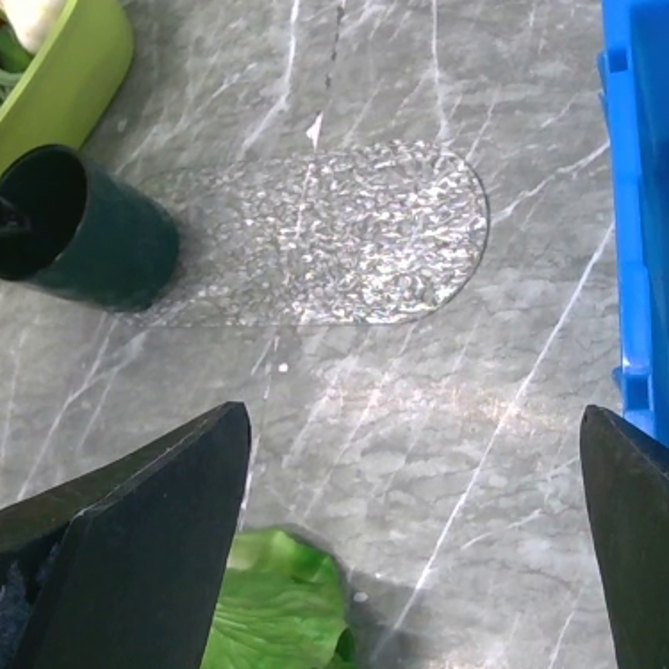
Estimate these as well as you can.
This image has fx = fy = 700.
In this image, the dark green cup sits on the gripper's left.
The dark green cup lies ahead of the gripper tips, along the gripper axis, by twenty-two centimetres.
